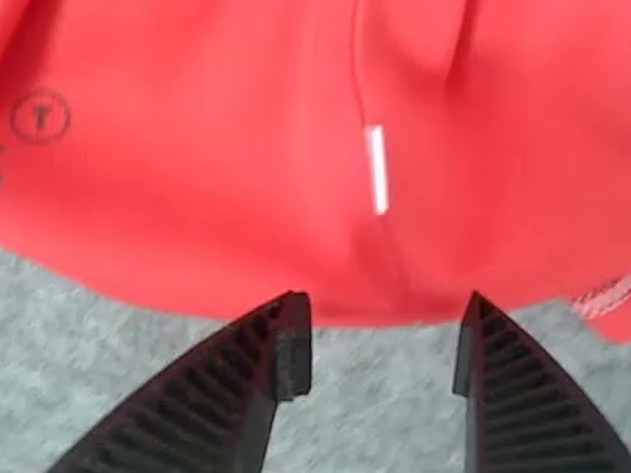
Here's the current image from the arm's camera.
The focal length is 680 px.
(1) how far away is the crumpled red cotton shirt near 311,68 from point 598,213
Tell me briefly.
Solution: Around 7.7 centimeters, point to point.
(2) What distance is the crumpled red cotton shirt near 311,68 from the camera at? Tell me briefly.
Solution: Roughly 15.7 centimeters.
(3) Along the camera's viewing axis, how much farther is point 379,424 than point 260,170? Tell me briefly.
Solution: Around 5.1 centimeters, I think.
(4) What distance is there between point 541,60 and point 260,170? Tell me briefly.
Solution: Estimated: 6.9 centimeters.
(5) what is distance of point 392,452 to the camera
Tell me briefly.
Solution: Its depth is about 21.5 centimeters.
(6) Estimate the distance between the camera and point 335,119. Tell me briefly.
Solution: Roughly 15.6 centimeters from the viewpoint.
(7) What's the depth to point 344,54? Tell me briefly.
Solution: It's roughly 15.5 centimeters from the lens.
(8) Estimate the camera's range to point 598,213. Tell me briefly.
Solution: I'd say 15.9 centimeters.
